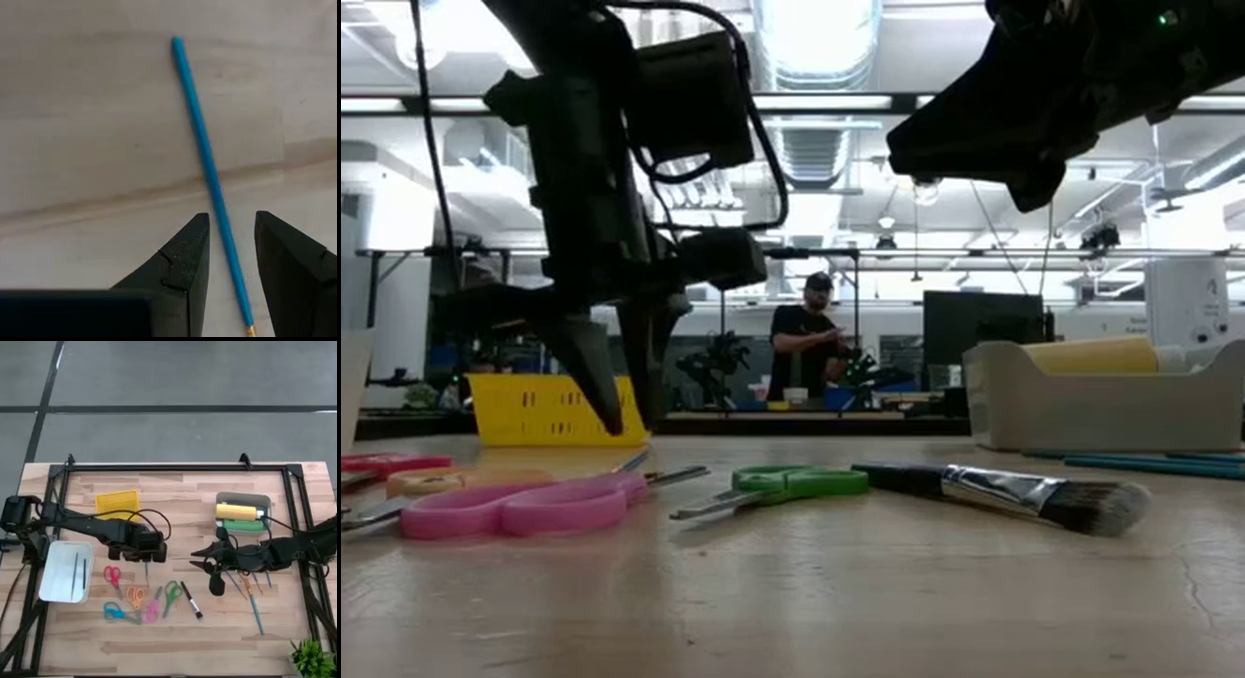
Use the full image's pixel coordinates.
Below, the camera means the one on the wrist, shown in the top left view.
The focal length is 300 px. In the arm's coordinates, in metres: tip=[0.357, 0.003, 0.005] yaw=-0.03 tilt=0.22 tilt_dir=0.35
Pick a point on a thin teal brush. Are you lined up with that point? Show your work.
Thin teal brush: at (202, 140)
Spot straight below the gripper: (220, 205)
Offset right in the picture: about -0.008 m
Offset up in the picture: about 0.027 m
Picture right, in the arm's axes = (cos(yaw), sin(yaw)) = (cos(-0.03), sin(-0.03)) = (1.000, -0.030)
Picture up, in the arm's axes = (-sin(yaw), cos(yaw)) = (0.030, 1.000)
Move = offset right * picture right + offset up * picture up = -0.008 * (1.000, -0.030) + 0.027 * (0.030, 1.000) = (-0.007, 0.027) m
New position = tip + move = (0.357, 0.003) + (-0.007, 0.027) = (0.350, 0.030) m
Distance to move = sqrt((-0.007)^2 + 0.027^2) = 0.028 m
Lined up (within 0.02 m)? 0.028 >= 0.02, so no
